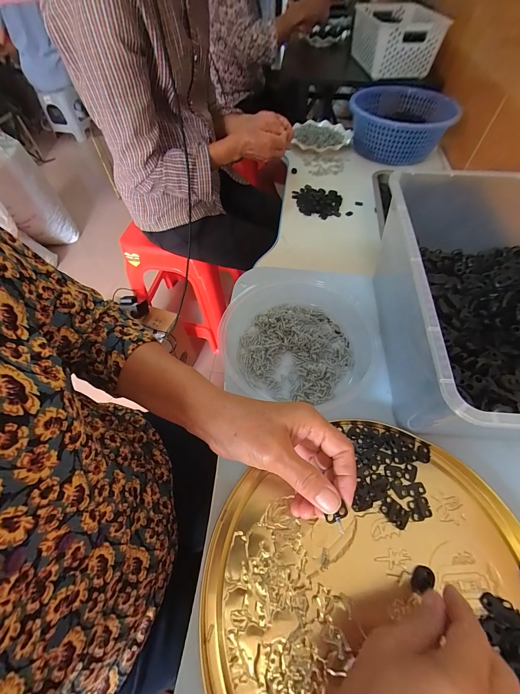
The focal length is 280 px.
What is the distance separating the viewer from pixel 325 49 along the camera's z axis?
105.1cm

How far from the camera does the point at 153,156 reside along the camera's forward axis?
596 millimetres

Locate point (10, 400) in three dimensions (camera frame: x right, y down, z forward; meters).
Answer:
(-0.141, 0.030, 0.158)

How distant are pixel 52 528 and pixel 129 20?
0.708 metres

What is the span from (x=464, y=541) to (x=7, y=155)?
1989mm

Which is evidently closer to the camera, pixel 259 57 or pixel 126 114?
pixel 126 114

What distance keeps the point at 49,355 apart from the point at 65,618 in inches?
7.79

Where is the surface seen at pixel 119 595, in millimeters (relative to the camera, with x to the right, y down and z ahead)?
(-136, 240, 271)

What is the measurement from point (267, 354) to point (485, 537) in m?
0.285

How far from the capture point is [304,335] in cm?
37.0

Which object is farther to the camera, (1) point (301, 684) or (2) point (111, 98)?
(2) point (111, 98)

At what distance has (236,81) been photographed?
111.6 centimetres

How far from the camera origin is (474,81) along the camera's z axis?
0.878 m

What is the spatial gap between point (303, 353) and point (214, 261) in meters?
0.564

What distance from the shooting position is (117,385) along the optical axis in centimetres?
30.0

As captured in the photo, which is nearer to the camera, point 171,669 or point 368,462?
point 368,462

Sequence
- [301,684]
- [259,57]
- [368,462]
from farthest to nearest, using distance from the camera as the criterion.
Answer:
[259,57], [368,462], [301,684]

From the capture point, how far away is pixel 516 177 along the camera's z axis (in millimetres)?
322

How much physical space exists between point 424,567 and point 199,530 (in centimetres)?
42.1

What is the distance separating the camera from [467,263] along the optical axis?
38.8 centimetres

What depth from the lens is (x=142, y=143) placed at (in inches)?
22.68

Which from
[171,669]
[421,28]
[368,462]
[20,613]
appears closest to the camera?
[20,613]

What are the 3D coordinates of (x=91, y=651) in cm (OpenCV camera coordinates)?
(-14.9, 26.9, 24.7)
